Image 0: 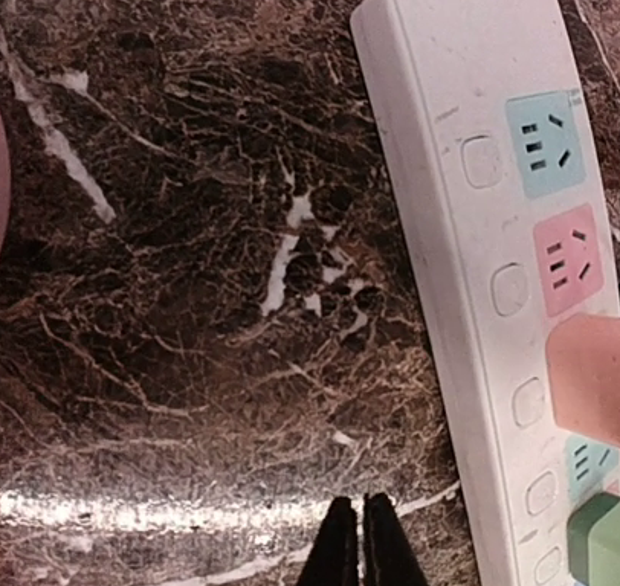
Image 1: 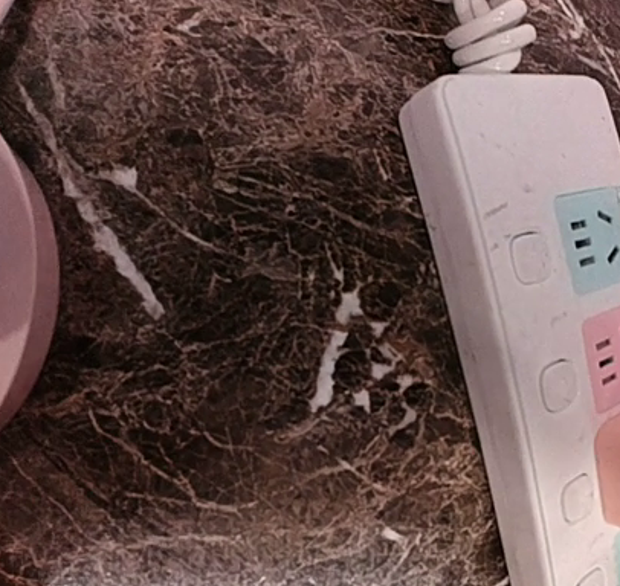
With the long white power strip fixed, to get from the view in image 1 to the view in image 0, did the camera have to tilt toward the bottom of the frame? yes
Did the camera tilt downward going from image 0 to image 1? no
